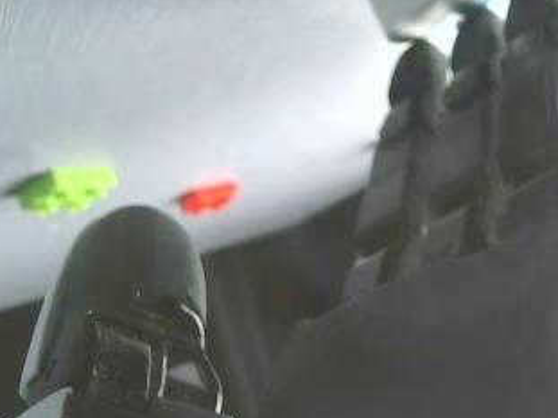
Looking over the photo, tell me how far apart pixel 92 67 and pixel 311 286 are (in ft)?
2.364

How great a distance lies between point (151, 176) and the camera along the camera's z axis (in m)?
0.386

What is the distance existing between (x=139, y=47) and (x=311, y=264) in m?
0.720

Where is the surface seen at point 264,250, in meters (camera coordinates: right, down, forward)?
(-0.018, 0.059, 0.893)

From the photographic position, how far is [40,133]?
10.54 inches

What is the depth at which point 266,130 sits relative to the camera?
376 mm

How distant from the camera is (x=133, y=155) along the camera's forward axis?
33.6cm

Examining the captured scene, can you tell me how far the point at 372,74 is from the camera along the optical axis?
1.105ft

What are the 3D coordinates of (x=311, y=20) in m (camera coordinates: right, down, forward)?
(0.013, -0.077, 0.241)

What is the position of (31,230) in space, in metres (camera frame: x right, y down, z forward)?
(-0.147, 0.012, 0.411)

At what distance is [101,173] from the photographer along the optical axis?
332mm

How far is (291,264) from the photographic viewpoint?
90.8 centimetres

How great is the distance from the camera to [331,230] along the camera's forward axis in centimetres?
90.4

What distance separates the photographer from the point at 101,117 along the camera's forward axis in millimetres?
272
